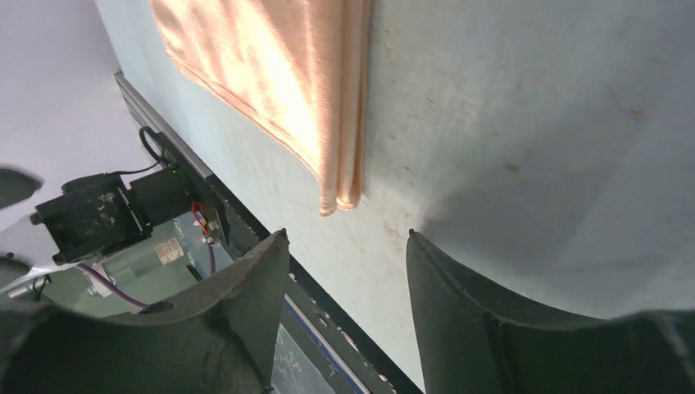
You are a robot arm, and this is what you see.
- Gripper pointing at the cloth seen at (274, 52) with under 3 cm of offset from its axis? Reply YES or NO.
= NO
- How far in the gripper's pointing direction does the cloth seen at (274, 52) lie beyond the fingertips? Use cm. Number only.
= 8.8
